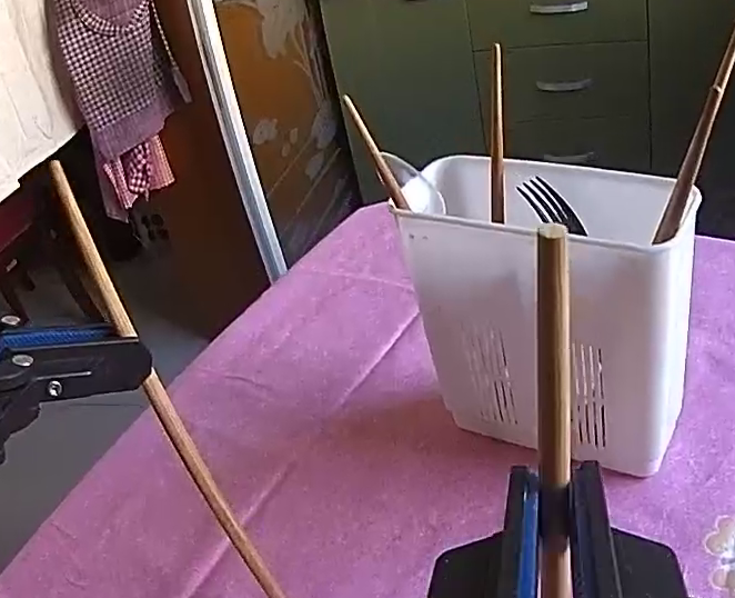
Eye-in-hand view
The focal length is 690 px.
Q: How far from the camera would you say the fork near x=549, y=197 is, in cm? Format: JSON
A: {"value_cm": 33.9}
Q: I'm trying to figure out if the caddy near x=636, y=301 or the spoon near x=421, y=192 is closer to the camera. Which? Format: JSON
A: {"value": "caddy"}
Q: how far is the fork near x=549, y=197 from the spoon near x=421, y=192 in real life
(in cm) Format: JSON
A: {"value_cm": 6.6}
